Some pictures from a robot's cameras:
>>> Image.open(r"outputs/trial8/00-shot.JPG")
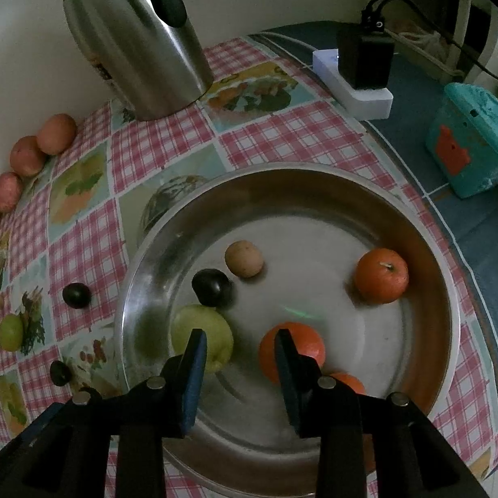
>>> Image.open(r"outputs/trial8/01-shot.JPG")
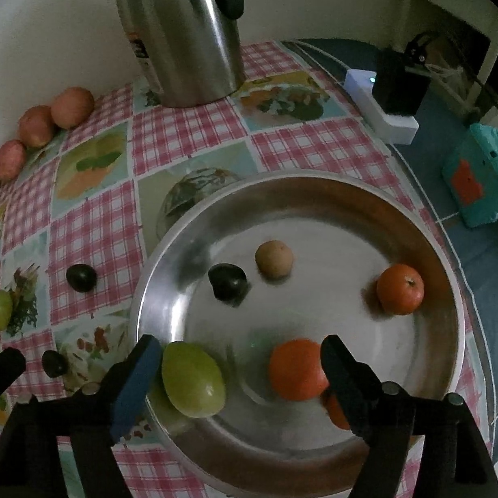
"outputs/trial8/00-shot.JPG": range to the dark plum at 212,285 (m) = 0.168
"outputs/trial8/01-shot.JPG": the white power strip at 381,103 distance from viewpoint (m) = 0.180
